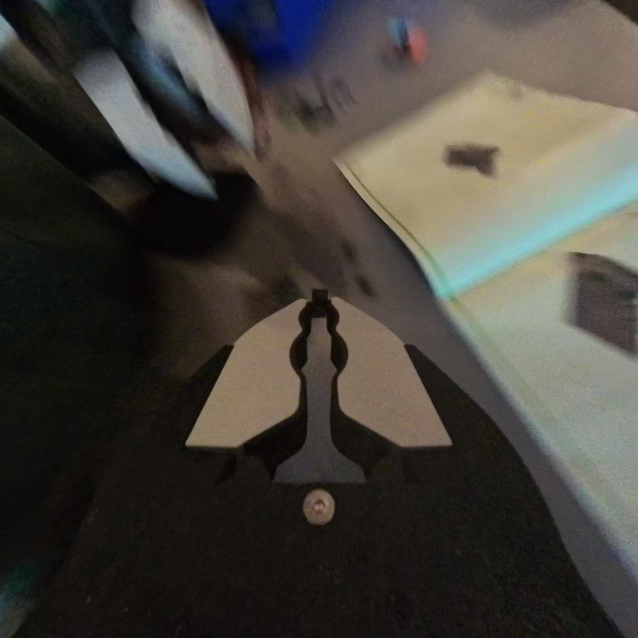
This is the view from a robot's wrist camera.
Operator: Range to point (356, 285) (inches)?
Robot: Close to 9.1in.
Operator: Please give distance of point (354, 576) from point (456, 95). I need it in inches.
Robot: The distance is about 14.9in.
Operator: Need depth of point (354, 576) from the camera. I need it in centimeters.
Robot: That's 4.2cm.
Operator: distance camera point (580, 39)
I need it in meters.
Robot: Roughly 0.252m from the viewpoint.
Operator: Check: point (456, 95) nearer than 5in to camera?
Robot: no
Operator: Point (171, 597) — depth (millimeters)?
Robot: Roughly 40mm.
